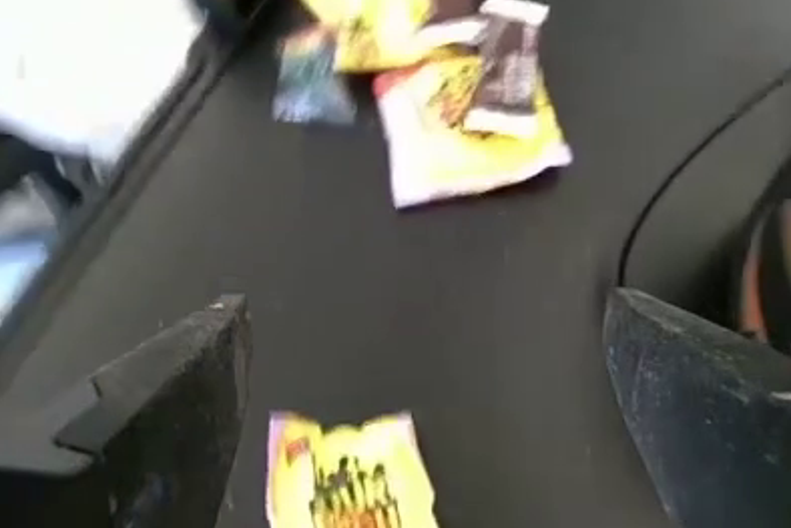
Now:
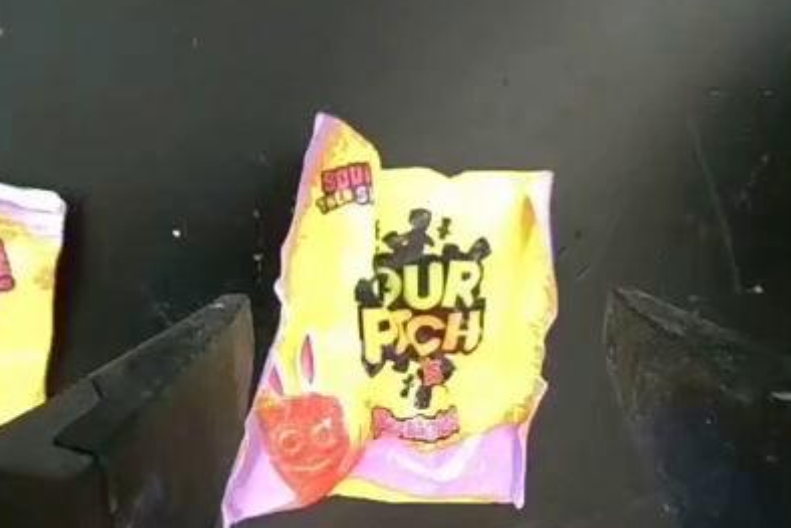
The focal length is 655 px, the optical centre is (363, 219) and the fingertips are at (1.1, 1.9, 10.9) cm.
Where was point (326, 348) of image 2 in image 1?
out of view
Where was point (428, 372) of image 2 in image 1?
out of view
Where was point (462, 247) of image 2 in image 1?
[368, 472]
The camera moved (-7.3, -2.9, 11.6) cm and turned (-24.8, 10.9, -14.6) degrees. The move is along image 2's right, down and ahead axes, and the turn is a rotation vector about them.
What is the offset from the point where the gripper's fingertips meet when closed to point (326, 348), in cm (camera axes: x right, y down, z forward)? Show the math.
Match in image 1: out of view, so can't triangulate
Estimated depth ~ 12.6 cm
Right of the camera = (x - centre x) * depth / focal length = (326 - 363) * 12.6 / 655 = -0.7 cm
Down from the camera = (y - centre y) * depth / focal length = (348 - 219) * 12.6 / 655 = 2.5 cm
Offset = (right, down, depth) - fingertips = (-0.7, 2.5, 12.6) - (1.1, 1.9, 10.9) = (-1.8, 0.6, 1.7) cm
Is that point where the fingertips would close? maybe
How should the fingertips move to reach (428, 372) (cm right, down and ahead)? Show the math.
Match in image 1: out of view, so can't triangulate
Estimated depth ~ 13.3 cm
Right of the camera = (x - centre x) * depth / focal length = (428 - 363) * 13.3 / 655 = 1.3 cm
Down from the camera = (y - centre y) * depth / focal length = (372 - 219) * 13.3 / 655 = 3.1 cm
Offset = (right, down, depth) - fingertips = (1.3, 3.1, 13.3) - (1.1, 1.9, 10.9) = (0.2, 1.2, 2.4) cm
Is that point where the fingertips would close? no
